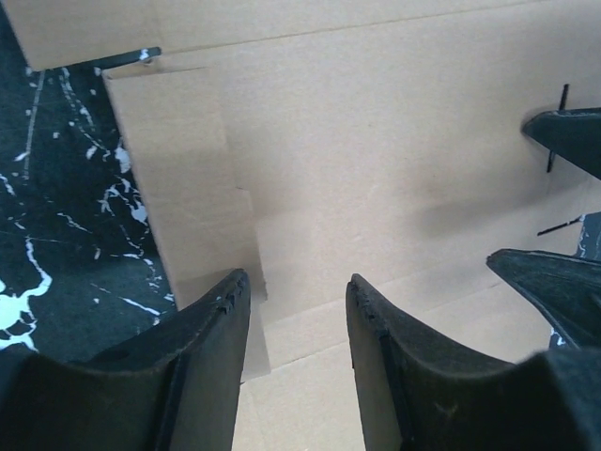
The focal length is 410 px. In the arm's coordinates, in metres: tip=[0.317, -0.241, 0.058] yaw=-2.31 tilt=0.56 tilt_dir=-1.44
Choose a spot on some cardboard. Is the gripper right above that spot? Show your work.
Cardboard: at (369, 99)
Spot straight below the gripper: (263, 233)
Gap right in the picture ≈ 0.049 m
Gap up in the picture ≈ 0.055 m
Picture right, in the arm's axes = (cos(yaw), sin(yaw)) = (cos(-2.31), sin(-2.31)) = (-0.674, -0.739)
Picture up, in the arm's axes = (-sin(yaw), cos(yaw)) = (0.739, -0.674)
Move = gap right × picture right + gap up × picture up = 0.049 × (-0.674, -0.739) + 0.055 × (0.739, -0.674) = (0.008, -0.073) m
Goal = tip + move = (0.317, -0.241) + (0.008, -0.073) = (0.325, -0.314) m
Length of the move = √(0.008² + (-0.073)²) = 0.073 m
Lined up (within 0.02 m)? 0.073 ≥ 0.02, so no
